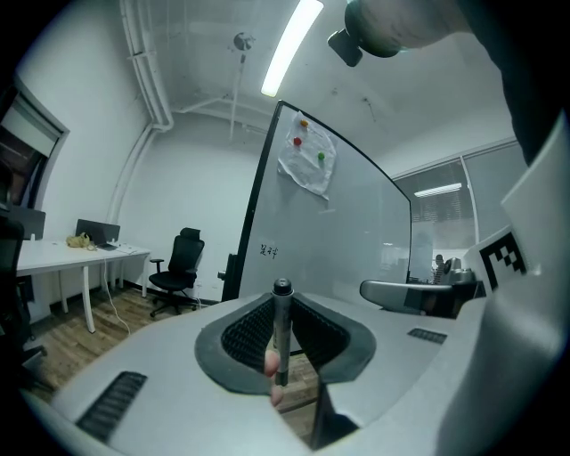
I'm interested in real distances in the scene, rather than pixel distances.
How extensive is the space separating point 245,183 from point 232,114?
1170mm

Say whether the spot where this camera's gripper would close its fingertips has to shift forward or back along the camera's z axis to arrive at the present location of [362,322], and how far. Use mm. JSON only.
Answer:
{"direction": "back", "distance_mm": 57}

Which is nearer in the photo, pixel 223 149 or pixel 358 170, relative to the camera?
pixel 358 170

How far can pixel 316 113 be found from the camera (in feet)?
6.32

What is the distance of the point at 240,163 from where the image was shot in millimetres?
2199

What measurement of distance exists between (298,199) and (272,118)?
294 mm

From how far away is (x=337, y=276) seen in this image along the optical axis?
1.469 feet

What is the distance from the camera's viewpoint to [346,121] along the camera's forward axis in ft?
6.27

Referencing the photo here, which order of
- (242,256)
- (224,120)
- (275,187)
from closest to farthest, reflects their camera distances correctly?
1. (242,256)
2. (275,187)
3. (224,120)

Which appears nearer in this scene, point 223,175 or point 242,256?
point 242,256

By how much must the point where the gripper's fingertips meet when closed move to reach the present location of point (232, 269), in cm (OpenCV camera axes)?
(-13.1, 4.5, 19.0)

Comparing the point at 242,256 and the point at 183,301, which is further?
the point at 183,301

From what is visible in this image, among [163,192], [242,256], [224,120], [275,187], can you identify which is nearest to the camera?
[242,256]

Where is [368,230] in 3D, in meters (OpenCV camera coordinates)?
(0.377, 0.009, 0.543)

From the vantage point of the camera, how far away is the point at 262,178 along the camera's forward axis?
0.35 metres

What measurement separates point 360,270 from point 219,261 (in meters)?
2.05

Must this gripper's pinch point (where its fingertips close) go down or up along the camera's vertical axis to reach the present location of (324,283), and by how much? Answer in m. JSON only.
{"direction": "down", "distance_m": 0.133}

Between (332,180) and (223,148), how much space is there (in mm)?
2397

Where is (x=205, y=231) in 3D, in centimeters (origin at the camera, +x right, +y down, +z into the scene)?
(-123.2, 4.6, 193.8)

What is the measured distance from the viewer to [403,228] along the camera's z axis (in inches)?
29.53

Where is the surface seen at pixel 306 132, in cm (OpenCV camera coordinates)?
(8.5, -35.4, 43.0)

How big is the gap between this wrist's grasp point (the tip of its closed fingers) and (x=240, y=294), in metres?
0.26

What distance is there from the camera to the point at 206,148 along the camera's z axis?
6.401ft

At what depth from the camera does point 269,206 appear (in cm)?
35.5

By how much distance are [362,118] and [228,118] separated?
239.4 cm

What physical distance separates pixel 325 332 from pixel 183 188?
248.2cm

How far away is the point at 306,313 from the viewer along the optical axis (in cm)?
8.3
